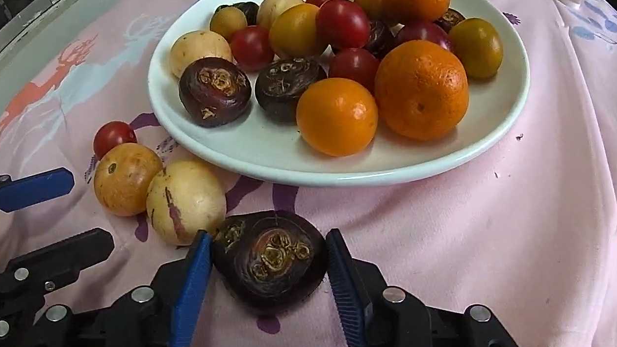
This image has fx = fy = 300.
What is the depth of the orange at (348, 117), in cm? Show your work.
Real span ≈ 3.7 cm
Edges: (296, 117), (377, 117)
Span in the image = 377 - 296 = 81 px
Depth = focal length · real span / span in the image = 300 · 3.7 / 81 = 13.7 cm
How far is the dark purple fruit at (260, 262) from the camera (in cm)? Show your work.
Real span ≈ 4.0 cm
Edges: (232, 292), (304, 219)
Span in the image = √((304 - 232)² + (292 - 219)²) = 103 px
Depth = focal length · real span / span in the image = 300 · 4.0 / 103 = 11.7 cm
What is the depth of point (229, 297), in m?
0.121
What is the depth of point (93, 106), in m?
0.236
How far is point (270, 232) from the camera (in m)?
0.114
